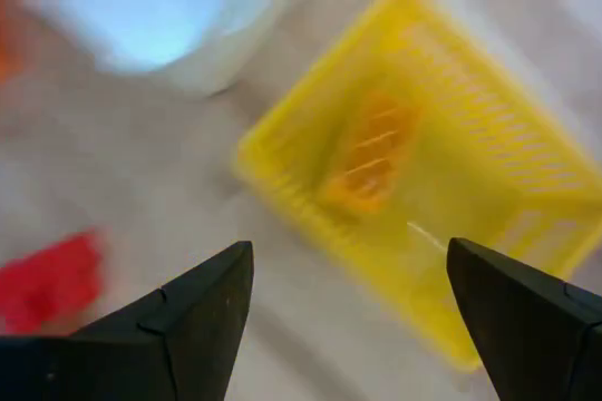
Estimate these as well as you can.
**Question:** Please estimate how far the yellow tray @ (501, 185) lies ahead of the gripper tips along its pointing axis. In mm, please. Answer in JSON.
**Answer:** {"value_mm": 113}

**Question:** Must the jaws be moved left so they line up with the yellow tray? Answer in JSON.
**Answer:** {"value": false}

